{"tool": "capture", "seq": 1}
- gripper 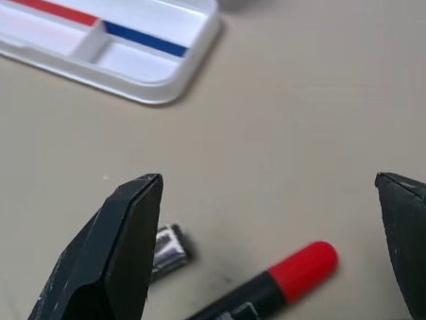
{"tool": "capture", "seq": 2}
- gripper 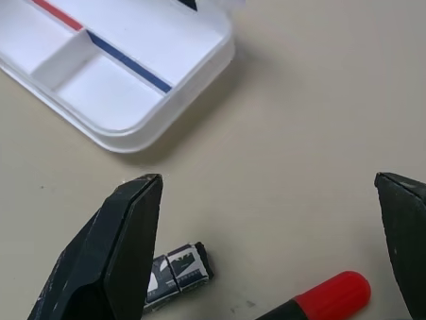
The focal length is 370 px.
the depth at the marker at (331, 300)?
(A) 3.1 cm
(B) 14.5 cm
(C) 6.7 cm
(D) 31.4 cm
(B) 14.5 cm
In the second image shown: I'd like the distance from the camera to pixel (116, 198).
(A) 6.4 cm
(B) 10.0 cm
(B) 10.0 cm
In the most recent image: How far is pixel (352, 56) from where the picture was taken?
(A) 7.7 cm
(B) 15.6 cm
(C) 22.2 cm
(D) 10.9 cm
(C) 22.2 cm
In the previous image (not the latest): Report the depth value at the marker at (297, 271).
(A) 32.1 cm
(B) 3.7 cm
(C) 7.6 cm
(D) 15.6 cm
(D) 15.6 cm
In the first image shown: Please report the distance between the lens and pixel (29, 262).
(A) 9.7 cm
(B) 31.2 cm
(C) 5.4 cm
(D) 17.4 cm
(D) 17.4 cm
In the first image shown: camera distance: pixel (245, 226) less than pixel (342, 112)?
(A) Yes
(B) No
(A) Yes
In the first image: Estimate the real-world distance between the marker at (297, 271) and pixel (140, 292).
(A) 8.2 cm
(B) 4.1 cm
(A) 8.2 cm
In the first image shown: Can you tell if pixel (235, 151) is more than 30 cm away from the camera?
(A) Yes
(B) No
(B) No
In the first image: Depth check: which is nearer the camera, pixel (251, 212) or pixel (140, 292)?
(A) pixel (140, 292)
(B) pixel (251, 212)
(A) pixel (140, 292)
